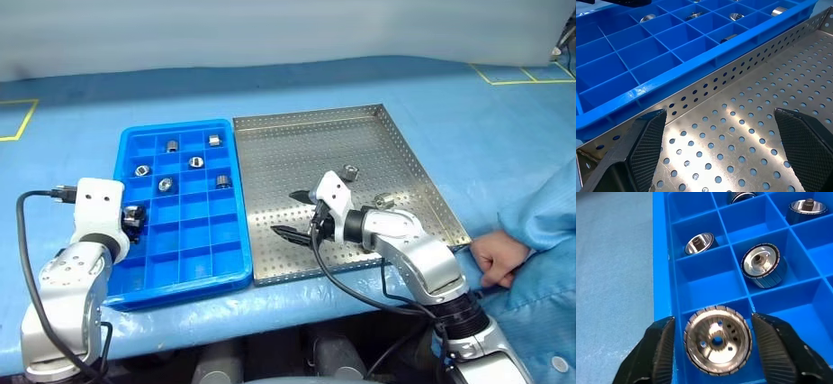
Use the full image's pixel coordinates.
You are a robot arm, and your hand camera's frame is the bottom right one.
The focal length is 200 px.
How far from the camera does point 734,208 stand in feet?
0.662

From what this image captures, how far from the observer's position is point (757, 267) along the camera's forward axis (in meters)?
0.170

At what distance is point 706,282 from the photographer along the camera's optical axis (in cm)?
20.0

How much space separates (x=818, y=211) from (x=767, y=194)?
49 millimetres

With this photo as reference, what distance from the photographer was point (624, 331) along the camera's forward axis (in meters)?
0.203

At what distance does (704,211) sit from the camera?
241 mm

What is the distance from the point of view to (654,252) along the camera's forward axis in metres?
0.167

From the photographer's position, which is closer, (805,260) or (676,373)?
(676,373)

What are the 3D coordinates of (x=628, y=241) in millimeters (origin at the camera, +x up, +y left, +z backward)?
(70, 114, -293)

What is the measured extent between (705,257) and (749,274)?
42 millimetres

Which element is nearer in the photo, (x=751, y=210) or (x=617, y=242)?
(x=751, y=210)

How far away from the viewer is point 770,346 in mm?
83

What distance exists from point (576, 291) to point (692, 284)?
168 mm

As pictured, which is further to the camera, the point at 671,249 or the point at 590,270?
the point at 590,270

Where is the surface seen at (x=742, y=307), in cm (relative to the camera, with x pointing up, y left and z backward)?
(-1.5, -2.9, -15.5)

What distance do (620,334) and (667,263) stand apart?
101 mm

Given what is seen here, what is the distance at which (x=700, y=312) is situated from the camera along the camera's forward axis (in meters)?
0.135
